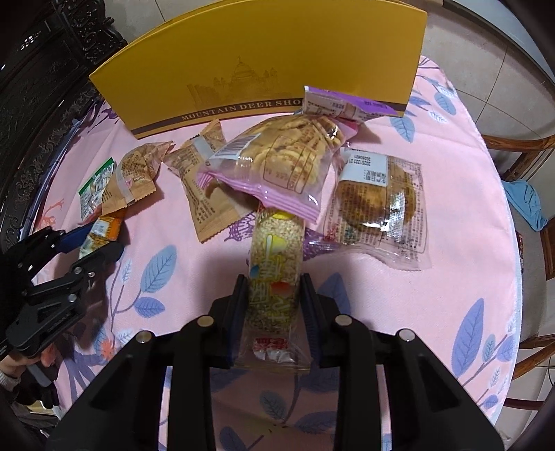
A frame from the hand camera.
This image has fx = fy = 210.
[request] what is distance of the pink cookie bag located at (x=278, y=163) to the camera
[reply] 10.5 cm
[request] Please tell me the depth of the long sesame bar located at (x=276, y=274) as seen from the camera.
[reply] 10.9 cm
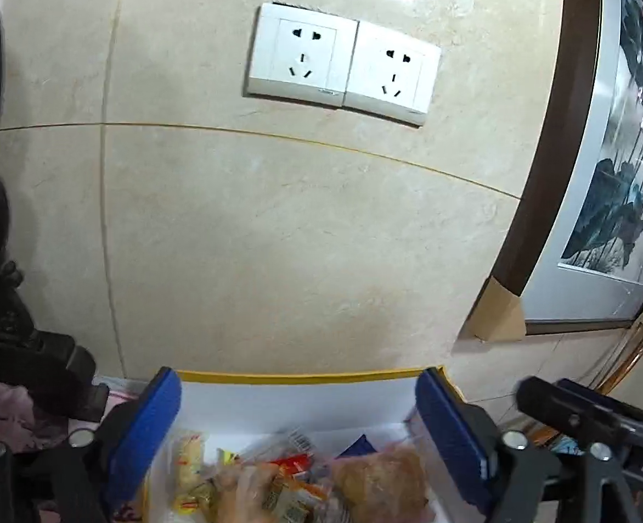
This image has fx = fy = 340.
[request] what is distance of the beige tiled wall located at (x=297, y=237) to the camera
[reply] 34.0 cm
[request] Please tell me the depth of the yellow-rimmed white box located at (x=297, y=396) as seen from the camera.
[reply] 33.6 cm
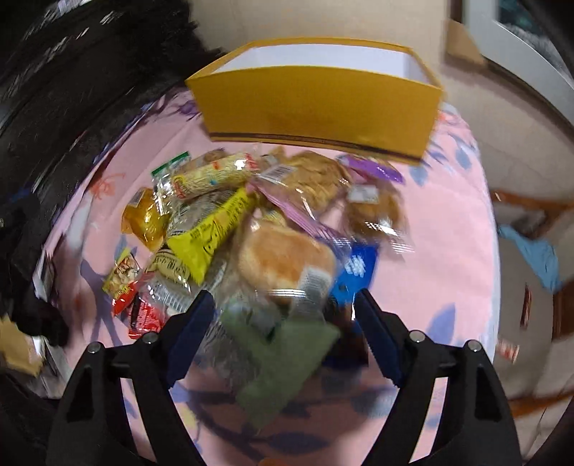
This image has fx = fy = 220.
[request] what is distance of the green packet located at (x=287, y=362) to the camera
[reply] 11.8 cm
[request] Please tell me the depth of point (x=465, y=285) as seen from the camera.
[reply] 16.5 cm
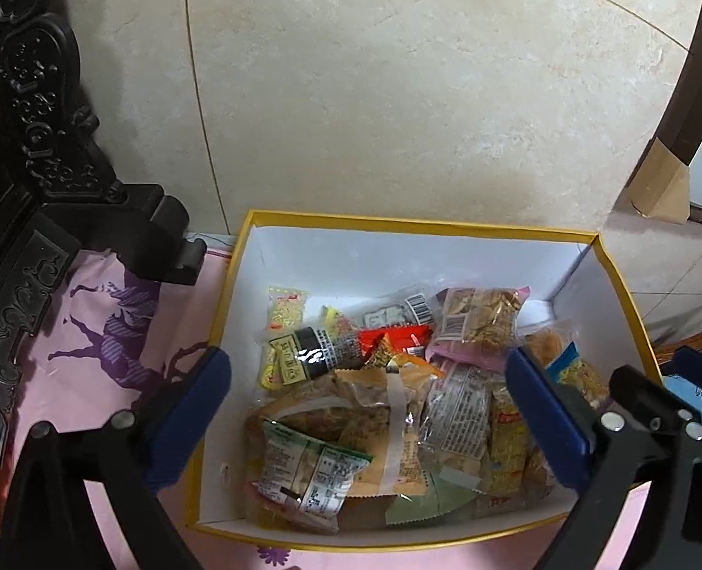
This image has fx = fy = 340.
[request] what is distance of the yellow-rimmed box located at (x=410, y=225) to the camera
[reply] 26.3 cm
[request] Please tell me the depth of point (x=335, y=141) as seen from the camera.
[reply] 29.7 cm
